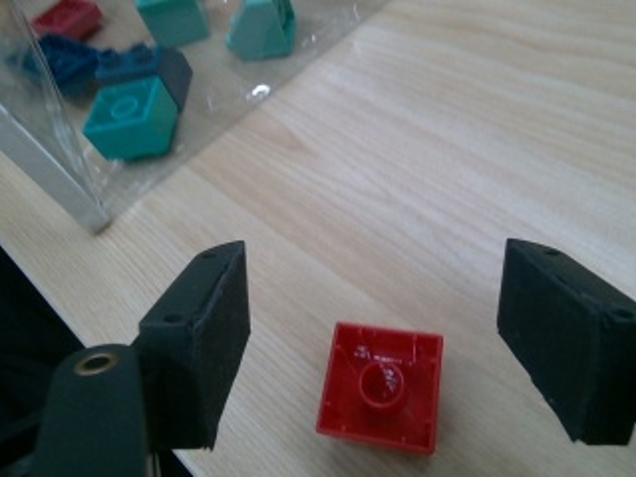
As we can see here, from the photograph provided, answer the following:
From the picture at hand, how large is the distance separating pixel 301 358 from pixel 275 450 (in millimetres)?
30

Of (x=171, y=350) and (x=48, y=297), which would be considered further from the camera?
(x=48, y=297)

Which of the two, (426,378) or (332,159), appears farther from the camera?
(332,159)

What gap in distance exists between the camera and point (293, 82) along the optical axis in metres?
0.22

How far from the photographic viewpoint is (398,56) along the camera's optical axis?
0.21m

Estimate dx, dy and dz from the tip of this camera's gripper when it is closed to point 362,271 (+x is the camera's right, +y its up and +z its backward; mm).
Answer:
(3, -6, -50)

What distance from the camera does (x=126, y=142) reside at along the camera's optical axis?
0.20m

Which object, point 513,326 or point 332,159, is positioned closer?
point 513,326

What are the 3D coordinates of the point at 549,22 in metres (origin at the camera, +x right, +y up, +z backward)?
(0.113, 0.105, -0.205)

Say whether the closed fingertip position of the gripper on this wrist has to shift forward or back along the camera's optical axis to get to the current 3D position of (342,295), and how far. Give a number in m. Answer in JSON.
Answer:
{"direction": "forward", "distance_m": 0.047}

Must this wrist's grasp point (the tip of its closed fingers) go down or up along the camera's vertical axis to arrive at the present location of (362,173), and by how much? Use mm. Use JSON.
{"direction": "up", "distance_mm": 34}

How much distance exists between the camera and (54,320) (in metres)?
0.27

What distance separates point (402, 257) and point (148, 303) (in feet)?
0.34

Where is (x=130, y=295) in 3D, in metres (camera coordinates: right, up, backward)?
(-0.076, -0.023, -0.179)

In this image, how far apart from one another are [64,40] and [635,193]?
0.991 feet

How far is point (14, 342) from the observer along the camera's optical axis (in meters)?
0.27

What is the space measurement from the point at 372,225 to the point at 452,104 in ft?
0.23

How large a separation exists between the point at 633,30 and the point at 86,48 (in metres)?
0.28

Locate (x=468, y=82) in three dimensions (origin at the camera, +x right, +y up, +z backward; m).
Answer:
(0.070, 0.072, -0.197)

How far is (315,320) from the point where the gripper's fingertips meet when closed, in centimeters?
5.2

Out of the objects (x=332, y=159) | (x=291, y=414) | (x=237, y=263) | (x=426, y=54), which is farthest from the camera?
(x=426, y=54)

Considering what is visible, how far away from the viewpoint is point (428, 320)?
0.15m

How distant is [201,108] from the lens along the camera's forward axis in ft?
0.74

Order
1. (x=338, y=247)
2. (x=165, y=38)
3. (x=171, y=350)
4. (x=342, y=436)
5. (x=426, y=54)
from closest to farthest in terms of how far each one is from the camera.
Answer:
(x=171, y=350) < (x=342, y=436) < (x=338, y=247) < (x=426, y=54) < (x=165, y=38)

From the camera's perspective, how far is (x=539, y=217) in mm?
156

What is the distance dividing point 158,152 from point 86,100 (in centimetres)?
7.7

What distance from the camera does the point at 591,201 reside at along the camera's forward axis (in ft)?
0.51
